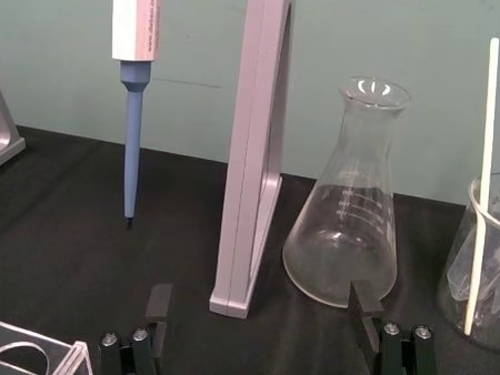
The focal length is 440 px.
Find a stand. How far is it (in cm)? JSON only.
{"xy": [259, 93], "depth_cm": 25.2}
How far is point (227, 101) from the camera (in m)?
0.732
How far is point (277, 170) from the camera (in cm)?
40.4
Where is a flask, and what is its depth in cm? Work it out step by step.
Position in the image: (348, 205)
Opposite edges: (336, 306), (352, 80)
Apparent span = √((352 − 336)² + (306 − 80)²) = 227 px
Real span ≈ 15.6 cm
Depth = focal length × real span ÷ apparent span = 440 × 15.6 ÷ 227 = 30.2 cm
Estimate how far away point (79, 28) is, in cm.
74.0
